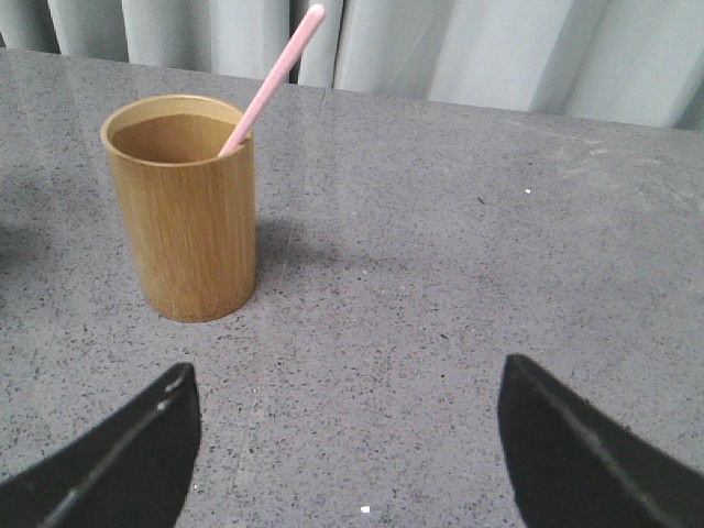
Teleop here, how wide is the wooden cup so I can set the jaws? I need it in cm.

approximately 7.8 centimetres

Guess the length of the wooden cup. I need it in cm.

approximately 14.5 centimetres

